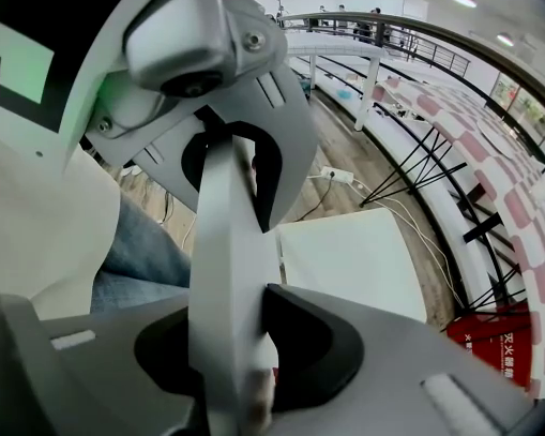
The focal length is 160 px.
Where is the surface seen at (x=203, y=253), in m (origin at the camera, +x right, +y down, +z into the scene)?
(-0.030, 0.016, 0.067)

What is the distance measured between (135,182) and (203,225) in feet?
5.84

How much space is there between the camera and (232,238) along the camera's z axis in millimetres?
73

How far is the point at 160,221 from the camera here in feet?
3.35

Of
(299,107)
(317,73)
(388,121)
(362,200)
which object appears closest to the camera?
(299,107)

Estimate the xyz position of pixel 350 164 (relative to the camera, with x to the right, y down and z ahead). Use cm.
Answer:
(59.7, -39.2, 114.1)

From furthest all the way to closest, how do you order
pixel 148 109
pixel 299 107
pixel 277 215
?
pixel 277 215 → pixel 299 107 → pixel 148 109

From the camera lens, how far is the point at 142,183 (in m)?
1.21

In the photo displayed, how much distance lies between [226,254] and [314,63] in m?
2.48

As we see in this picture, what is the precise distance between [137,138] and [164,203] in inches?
51.21

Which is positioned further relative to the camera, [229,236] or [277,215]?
[277,215]

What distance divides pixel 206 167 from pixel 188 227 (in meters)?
1.03

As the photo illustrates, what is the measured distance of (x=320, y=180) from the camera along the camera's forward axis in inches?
42.98

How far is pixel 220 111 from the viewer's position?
0.06m

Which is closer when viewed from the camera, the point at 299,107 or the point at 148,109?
the point at 148,109

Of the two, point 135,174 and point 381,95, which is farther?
point 135,174

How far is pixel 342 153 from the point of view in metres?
1.20

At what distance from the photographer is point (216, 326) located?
0.05 meters

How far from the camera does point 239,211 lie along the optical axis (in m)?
0.09

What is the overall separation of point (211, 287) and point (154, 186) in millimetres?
1530

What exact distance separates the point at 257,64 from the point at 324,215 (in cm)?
99.0

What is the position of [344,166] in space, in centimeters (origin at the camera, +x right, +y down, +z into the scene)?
(53.9, -37.1, 113.3)

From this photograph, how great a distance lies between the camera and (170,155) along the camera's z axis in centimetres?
6.7
